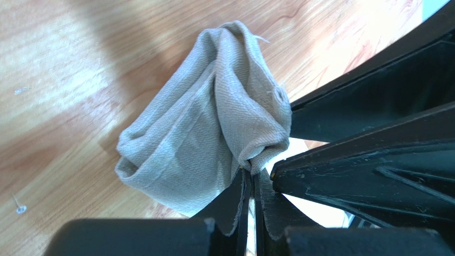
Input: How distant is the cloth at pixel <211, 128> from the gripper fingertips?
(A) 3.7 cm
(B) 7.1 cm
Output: A
